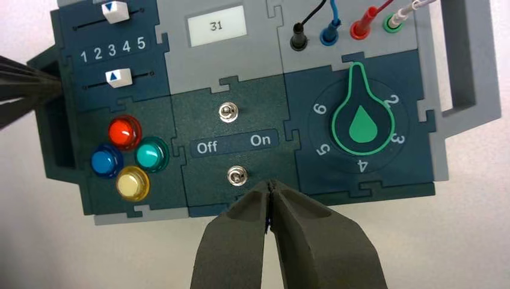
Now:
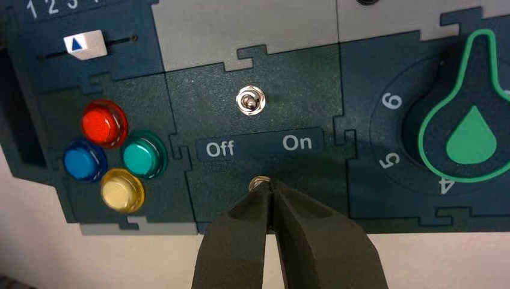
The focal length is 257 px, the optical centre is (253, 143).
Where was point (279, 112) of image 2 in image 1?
[247, 119]
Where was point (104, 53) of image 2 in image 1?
[130, 83]
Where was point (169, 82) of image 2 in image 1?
[173, 101]
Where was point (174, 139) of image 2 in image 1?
[174, 142]
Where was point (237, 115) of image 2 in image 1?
[219, 122]
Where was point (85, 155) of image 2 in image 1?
[108, 155]
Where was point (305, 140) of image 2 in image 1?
[266, 138]
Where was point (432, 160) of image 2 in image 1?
[342, 142]
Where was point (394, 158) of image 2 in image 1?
[326, 148]
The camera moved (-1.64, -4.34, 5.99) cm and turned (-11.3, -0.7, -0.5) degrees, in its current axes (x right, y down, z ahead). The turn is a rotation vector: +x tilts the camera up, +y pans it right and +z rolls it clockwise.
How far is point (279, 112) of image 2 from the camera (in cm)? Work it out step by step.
In image 1: (247, 119)
Lens distortion: small
Corrected for the turn = (247, 119) rotated by (11.3, 0.7, 0.5) degrees = (250, 66)
Parallax in y = 66 - 112 = -46 px
Pixels from centre = 66 - 143 = -77 px
Depth = (focal length * move down - pixels from centre * move ahead) / parallax = (257 * (-4.34) - (-77) * 5.99) / (-46) = (-1115.38 - (-461.23)) / (-46) = -654.15 / (-46) = 14.2 cm
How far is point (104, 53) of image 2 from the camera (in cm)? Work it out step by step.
In image 1: (130, 83)
Lens distortion: small
Corrected for the turn = (130, 83) rotated by (11.3, 0.7, 0.5) degrees = (126, 26)
Parallax in y = 26 - 53 = -27 px
Pixels from centre = 26 - 143 = -117 px
Depth = (focal length * move down - pixels from centre * move ahead) / parallax = (257 * (-4.34) - (-117) * 5.99) / (-27) = (-1115.38 - (-700.83)) / (-27) = -414.55 / (-27) = 15.4 cm
